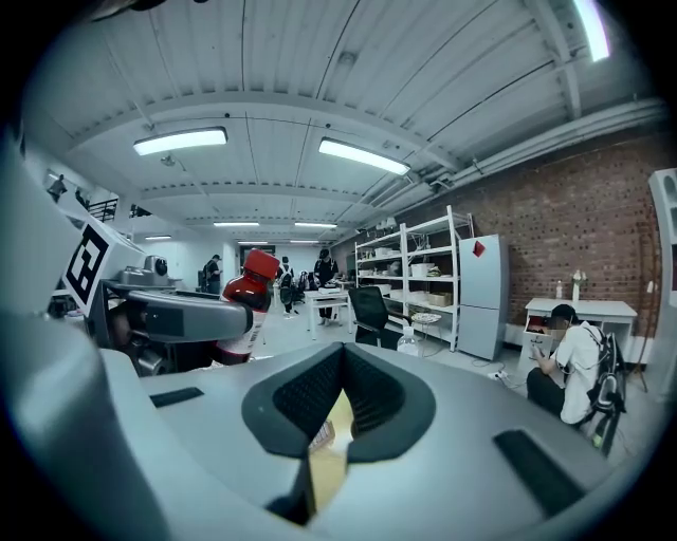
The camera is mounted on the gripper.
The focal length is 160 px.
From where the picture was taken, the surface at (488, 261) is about 5 ft away.
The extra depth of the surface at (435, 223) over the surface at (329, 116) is 3 ft.
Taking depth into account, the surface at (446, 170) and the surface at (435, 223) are 3 ft apart.
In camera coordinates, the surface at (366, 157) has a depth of 6 ft.
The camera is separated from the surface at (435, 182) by 7 ft.
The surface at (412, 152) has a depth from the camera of 7 ft.
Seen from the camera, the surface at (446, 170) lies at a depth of 7 ft.
